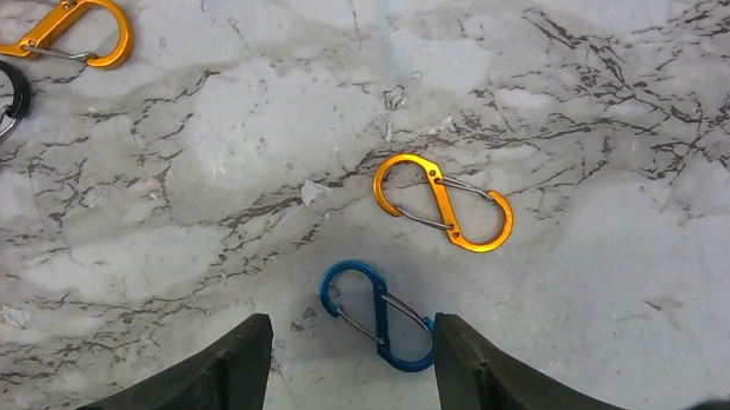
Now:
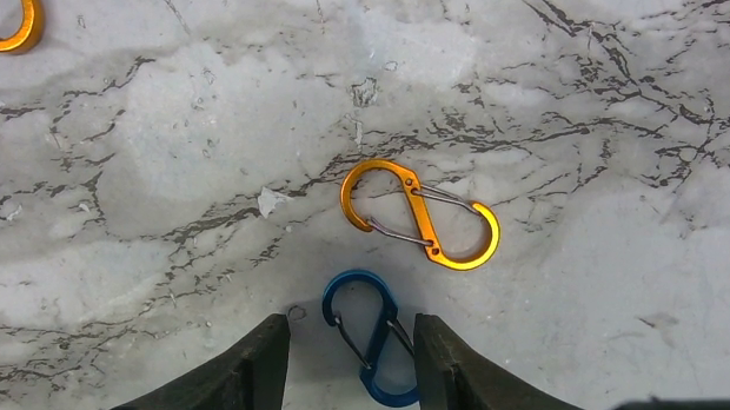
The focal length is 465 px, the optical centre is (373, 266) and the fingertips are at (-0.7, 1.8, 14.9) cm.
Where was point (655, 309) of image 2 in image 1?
[659, 292]
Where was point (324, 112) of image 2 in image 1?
[359, 114]
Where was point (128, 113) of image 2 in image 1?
[196, 116]
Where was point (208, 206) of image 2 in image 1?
[259, 196]
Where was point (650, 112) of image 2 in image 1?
[644, 113]
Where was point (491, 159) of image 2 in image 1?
[504, 154]
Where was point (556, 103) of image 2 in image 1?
[560, 105]
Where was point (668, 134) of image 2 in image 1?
[661, 132]
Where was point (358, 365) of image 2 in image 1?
[375, 343]
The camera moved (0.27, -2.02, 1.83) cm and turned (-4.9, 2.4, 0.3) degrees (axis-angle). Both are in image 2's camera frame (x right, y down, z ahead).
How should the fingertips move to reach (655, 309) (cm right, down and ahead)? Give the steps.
Match in image 1: (659, 292)
Lens distortion: small
Without the rotation = (659, 292) rotated by (4.9, -2.4, -0.3) degrees = (633, 251)
Parallax in y = 251 - 309 = -58 px
Pixels from centre = 251 - 266 = -15 px
Depth = (focal length * move down - pixels from centre * move ahead) / parallax = (465 * (-2.02) - (-15) * 1.83) / (-58) = (-939.3 - (-27.45)) / (-58) = -911.85 / (-58) = 15.7 cm
Right of the camera = (x - centre x) * depth / focal length = (655 - 373) * 15.7 / 465 = 9.5 cm
Down from the camera = (y - centre y) * depth / focal length = (309 - 266) * 15.7 / 465 = 1.5 cm
Offset = (right, down, depth) - fingertips = (9.5, 1.5, 15.7) - (-0.7, 1.8, 14.9) = (10.2, -0.3, 0.8) cm
Is that point where the fingertips would close? no
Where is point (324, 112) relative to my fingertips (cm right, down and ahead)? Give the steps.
Match in image 1: (359, 114)
Lens distortion: small
Without the rotation = (359, 114) rotated by (4.9, -2.4, -0.3) degrees = (338, 68)
Parallax in y = 68 - 112 = -44 px
Pixels from centre = 68 - 266 = -198 px
Depth = (focal length * move down - pixels from centre * move ahead) / parallax = (465 * (-2.02) - (-198) * 1.83) / (-44) = (-939.3 - (-362.34)) / (-44) = -576.96 / (-44) = 13.1 cm
Right of the camera = (x - centre x) * depth / focal length = (324 - 373) * 13.1 / 465 = -1.4 cm
Down from the camera = (y - centre y) * depth / focal length = (112 - 266) * 13.1 / 465 = -4.3 cm
Offset = (right, down, depth) - fingertips = (-1.4, -4.3, 13.1) - (-0.7, 1.8, 14.9) = (-0.7, -6.1, -1.8) cm
Is that point where the fingertips would close? no
